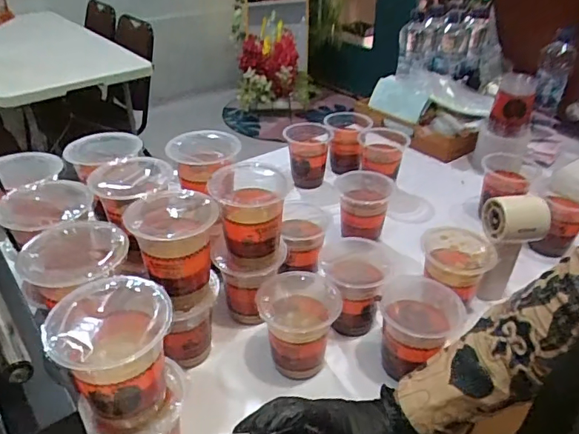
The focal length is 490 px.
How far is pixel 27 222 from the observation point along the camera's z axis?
0.462m

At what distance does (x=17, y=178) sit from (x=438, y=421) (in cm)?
50.1

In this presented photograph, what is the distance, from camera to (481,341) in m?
0.451

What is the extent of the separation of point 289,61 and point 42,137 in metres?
1.360

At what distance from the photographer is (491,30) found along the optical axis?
1.093 metres

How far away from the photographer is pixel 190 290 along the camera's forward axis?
50.0 centimetres

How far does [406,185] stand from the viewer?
898 millimetres

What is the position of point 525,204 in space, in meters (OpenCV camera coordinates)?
(0.283, -0.015, 0.584)

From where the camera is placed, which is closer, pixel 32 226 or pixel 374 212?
pixel 32 226

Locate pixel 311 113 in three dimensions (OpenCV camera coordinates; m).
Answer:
(0.134, -0.620, 2.920)

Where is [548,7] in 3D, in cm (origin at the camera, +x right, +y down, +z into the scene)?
(58.6, -47.6, 110.3)

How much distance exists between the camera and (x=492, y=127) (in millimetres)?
939

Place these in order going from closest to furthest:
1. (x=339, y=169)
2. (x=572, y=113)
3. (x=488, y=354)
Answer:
(x=488, y=354) → (x=339, y=169) → (x=572, y=113)

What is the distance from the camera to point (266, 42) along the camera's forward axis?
2.650 m

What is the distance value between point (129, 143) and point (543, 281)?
485 mm

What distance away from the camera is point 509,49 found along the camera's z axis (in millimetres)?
1130

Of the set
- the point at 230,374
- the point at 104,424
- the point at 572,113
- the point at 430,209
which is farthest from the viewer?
the point at 572,113

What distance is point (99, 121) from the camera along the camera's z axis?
2.182m

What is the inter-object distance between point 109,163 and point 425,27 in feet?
2.579

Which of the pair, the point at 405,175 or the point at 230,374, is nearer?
the point at 230,374

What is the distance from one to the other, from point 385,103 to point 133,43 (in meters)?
1.439

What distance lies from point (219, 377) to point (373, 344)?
19.4 centimetres
